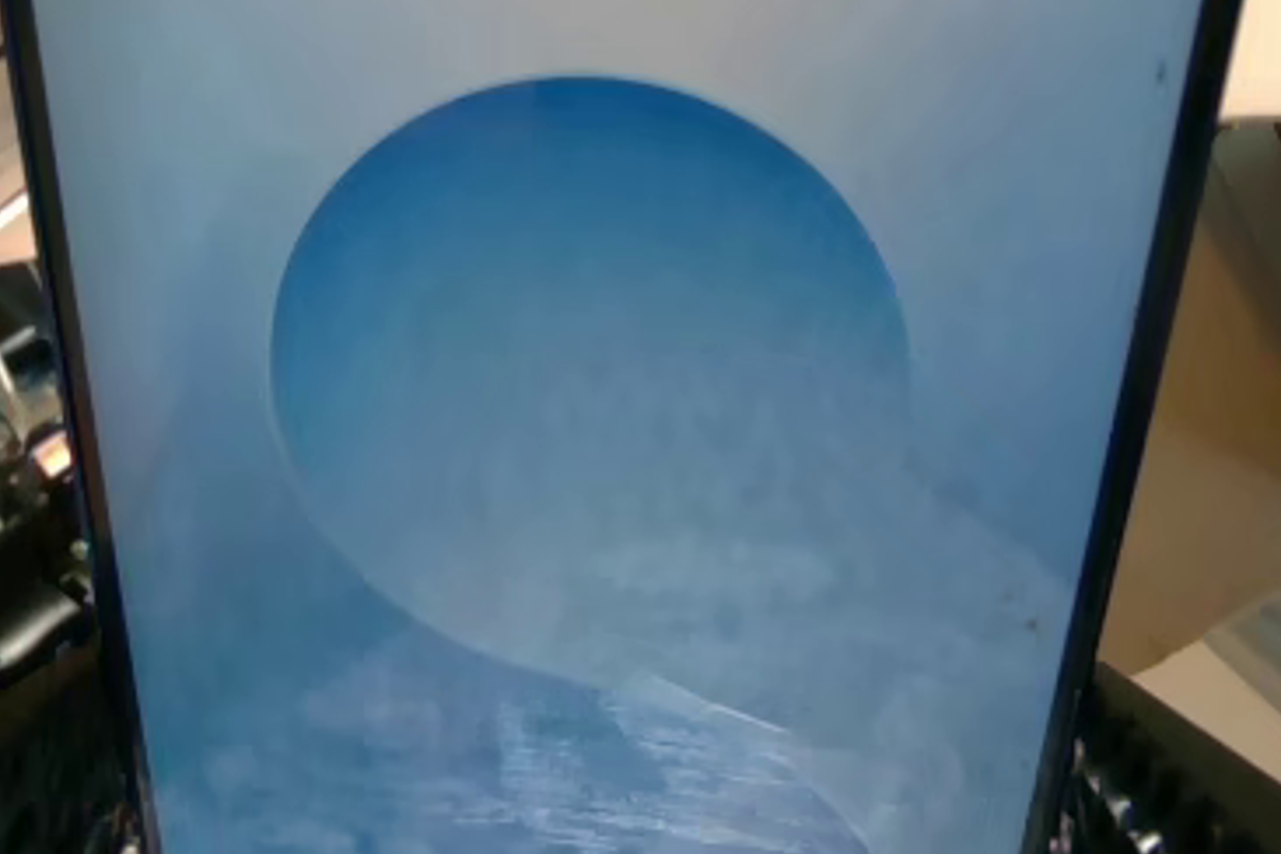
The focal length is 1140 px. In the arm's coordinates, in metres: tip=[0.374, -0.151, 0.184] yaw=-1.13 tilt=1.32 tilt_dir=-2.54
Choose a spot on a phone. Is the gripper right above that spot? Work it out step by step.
Phone: at (589, 383)
Where the gripper would land: (584, 715)
Error right in the picture ≈ 0.017 m
Error up in the picture ≈ 0.015 m
Picture right, in the arm's axes = (cos(yaw), sin(yaw)) = (cos(-1.13), sin(-1.13)) = (0.427, -0.904)
Picture up, in the arm's axes = (-sin(yaw), cos(yaw)) = (0.904, 0.427)
Move = error right × picture right + error up × picture up = 0.017 × (0.427, -0.904) + 0.015 × (0.904, 0.427) = (0.021, -0.009) m
Goal = tip + move = (0.374, -0.151) + (0.021, -0.009) = (0.395, -0.160) m
Distance to move = √(0.021² + (-0.009)²) = 0.023 m
Lined up (within 0.02 m)? 0.023 ≥ 0.02, so no
